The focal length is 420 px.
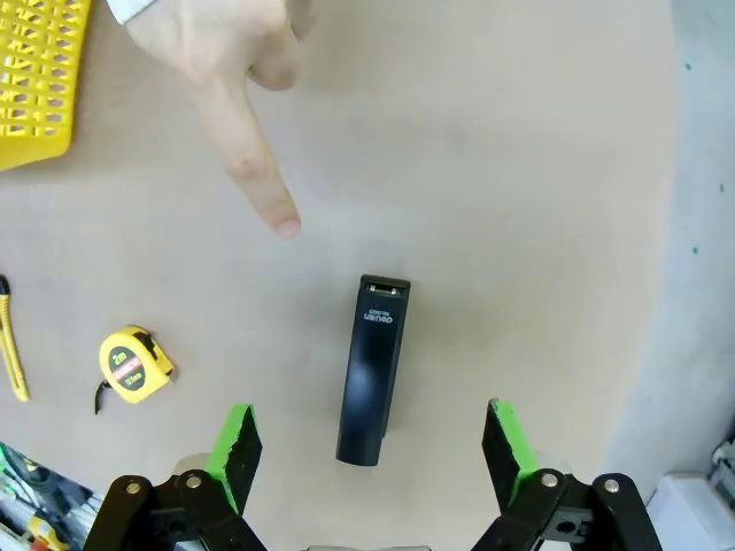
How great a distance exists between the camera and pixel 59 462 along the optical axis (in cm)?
37.0

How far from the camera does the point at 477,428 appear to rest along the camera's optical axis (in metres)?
0.29

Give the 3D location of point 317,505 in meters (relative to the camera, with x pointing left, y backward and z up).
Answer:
(0.044, -0.327, -0.191)

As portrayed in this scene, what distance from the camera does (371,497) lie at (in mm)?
318

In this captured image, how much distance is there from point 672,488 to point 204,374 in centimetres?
175.8

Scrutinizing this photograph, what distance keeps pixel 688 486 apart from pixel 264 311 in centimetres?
182.1

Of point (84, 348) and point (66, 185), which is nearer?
point (66, 185)

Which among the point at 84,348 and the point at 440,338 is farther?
the point at 84,348

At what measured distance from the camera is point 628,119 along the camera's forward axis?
0.23 m

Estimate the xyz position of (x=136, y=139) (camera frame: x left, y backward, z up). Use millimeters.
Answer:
(172, -264, 109)

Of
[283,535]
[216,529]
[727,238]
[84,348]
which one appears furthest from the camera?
[727,238]

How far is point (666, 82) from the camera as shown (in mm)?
213

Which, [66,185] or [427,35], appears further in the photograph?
[66,185]

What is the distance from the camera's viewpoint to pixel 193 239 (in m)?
0.28

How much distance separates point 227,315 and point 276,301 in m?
0.04

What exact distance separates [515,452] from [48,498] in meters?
0.90

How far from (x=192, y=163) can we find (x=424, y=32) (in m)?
0.18

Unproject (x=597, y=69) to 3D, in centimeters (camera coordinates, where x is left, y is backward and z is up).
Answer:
(-15.1, -22.0, 14.3)

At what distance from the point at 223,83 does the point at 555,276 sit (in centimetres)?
22.5

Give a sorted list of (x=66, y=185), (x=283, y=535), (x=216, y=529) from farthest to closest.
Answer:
(x=283, y=535)
(x=66, y=185)
(x=216, y=529)

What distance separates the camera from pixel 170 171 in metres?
0.27

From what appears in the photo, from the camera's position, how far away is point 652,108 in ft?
0.72

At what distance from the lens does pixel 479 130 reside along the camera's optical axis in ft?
0.79
